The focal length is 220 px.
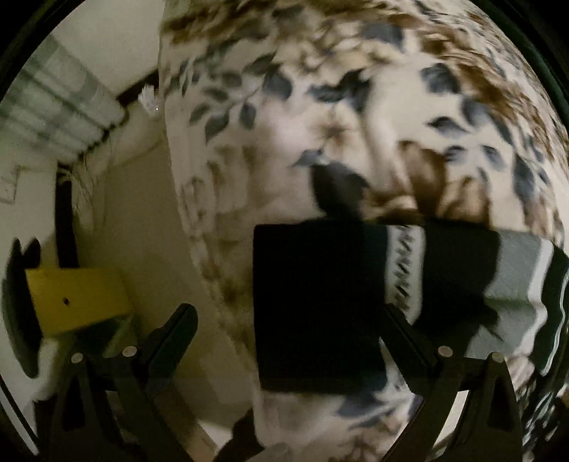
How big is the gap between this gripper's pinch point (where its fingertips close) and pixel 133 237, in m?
0.659

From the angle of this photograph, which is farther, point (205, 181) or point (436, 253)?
point (205, 181)

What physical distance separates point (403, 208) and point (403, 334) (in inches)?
2.74

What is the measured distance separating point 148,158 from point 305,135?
703 millimetres

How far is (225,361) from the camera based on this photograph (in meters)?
0.539

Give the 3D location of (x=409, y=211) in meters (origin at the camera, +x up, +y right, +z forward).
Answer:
(0.017, 0.071, 0.109)

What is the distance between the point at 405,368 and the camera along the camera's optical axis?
0.228 ft

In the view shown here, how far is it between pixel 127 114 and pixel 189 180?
89.2 cm

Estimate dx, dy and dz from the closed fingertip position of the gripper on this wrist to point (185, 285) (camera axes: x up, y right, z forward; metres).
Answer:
(-0.090, -0.282, 0.428)

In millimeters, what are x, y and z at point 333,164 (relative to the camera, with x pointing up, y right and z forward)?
(42, 27, 111)

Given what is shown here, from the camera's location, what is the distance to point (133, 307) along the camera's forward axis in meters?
0.562

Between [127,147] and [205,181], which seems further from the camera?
[127,147]

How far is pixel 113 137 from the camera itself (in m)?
0.598

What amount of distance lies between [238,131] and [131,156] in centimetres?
74.1

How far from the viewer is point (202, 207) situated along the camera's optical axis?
0.124 meters

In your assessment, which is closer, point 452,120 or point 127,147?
point 452,120

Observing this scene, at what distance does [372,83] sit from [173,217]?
0.602 meters

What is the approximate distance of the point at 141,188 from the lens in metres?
0.581

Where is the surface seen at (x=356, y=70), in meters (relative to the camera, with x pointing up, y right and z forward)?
(0.115, 0.048, 0.107)

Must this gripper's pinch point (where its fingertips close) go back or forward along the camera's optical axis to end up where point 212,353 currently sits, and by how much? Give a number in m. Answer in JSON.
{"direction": "forward", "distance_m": 0.412}

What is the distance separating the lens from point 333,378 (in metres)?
0.100

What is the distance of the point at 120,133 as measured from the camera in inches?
23.50

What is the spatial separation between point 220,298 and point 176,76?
17.8 centimetres

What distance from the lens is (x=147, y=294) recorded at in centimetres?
56.3

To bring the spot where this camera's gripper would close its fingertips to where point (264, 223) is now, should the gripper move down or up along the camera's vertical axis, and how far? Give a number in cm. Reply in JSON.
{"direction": "up", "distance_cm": 4.5}
